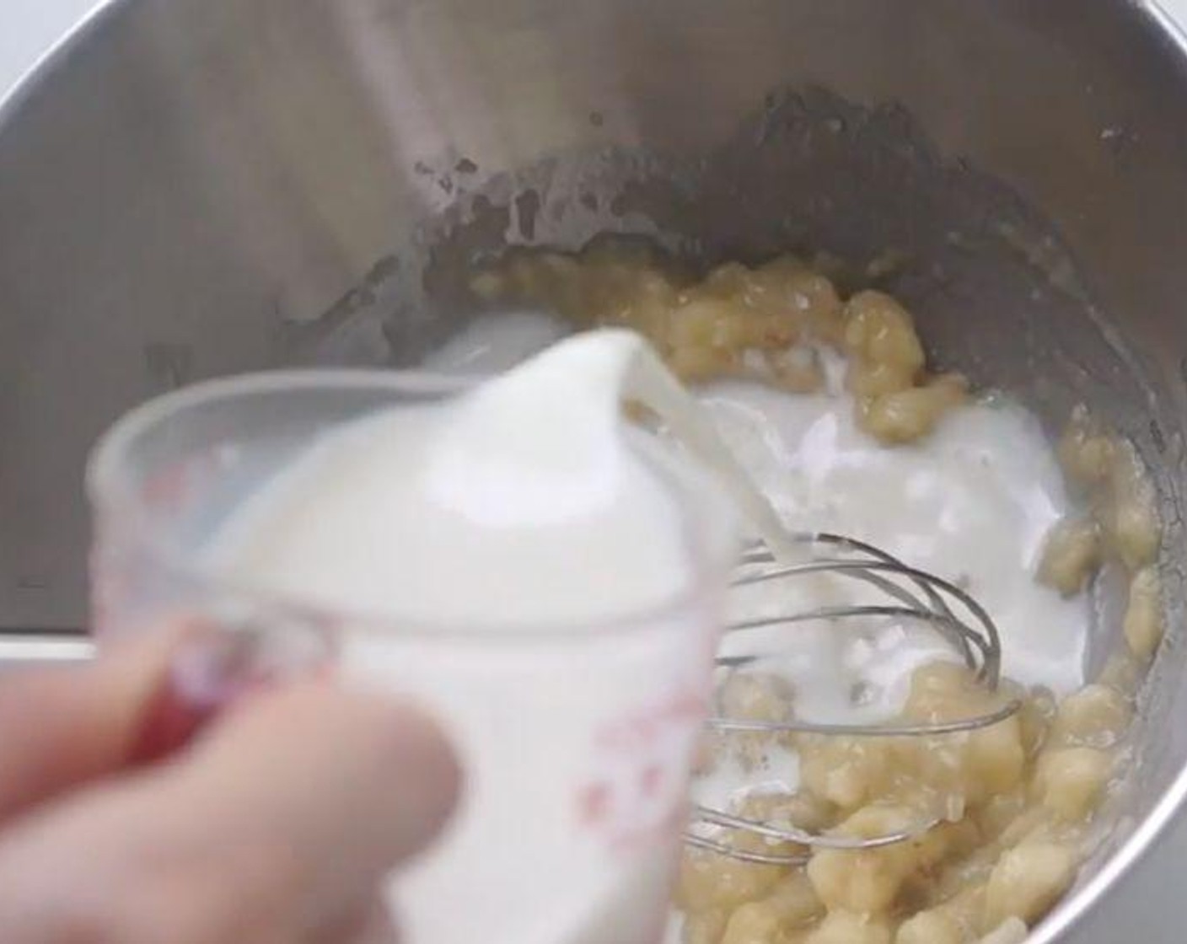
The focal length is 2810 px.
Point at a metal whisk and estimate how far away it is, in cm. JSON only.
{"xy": [895, 603], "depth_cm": 53.0}
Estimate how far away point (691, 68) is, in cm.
54.0
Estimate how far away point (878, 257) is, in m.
0.559
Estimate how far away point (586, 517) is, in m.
0.375
